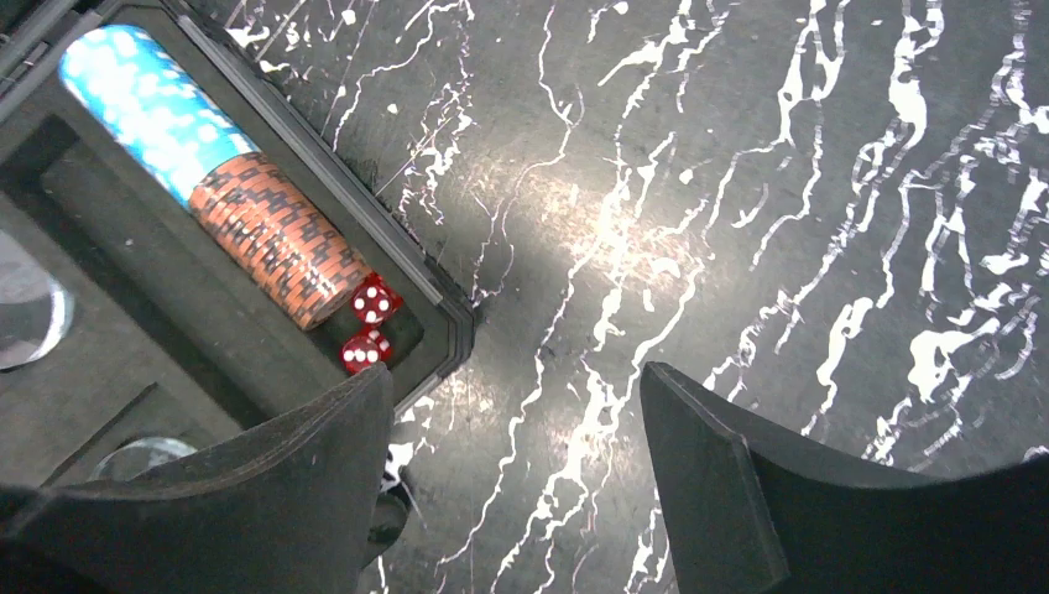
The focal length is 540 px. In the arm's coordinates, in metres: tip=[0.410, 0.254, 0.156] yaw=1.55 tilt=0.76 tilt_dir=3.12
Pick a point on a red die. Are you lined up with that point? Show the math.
Red die: pixel (376, 302)
Spot straight below the gripper: (517, 307)
Offset right in the picture ≈ -0.062 m
Offset up in the picture ≈ 0.008 m
Picture right, in the arm's axes = (cos(yaw), sin(yaw)) = (cos(1.55), sin(1.55)) = (0.021, 1.000)
Picture up, in the arm's axes = (-sin(yaw), cos(yaw)) = (-1.000, 0.021)
Move = offset right × picture right + offset up × picture up = -0.062 × (0.021, 1.000) + 0.008 × (-1.000, 0.021) = (-0.009, -0.062) m
New position = tip + move = (0.410, 0.254) + (-0.009, -0.062) = (0.401, 0.192) m
Distance to move = √((-0.009)² + (-0.062)²) = 0.063 m
Lined up (within 0.02 m)? 0.063 ≥ 0.02, so no
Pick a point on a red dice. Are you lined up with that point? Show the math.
Red dice: pixel (365, 349)
Spot straight below the gripper: (517, 307)
Offset right in the picture ≈ -0.069 m
Offset up in the picture ≈ -0.013 m
Picture right, in the arm's axes = (cos(yaw), sin(yaw)) = (cos(1.55), sin(1.55)) = (0.021, 1.000)
Picture up, in the arm's axes = (-sin(yaw), cos(yaw)) = (-1.000, 0.021)
Move = offset right × picture right + offset up × picture up = -0.069 × (0.021, 1.000) + (-0.013) × (-1.000, 0.021) = (0.012, -0.069) m
New position = tip + move = (0.410, 0.254) + (0.012, -0.069) = (0.422, 0.185) m
Distance to move = √(0.012² + (-0.069)²) = 0.070 m
Lined up (within 0.02 m)? 0.070 ≥ 0.02, so no
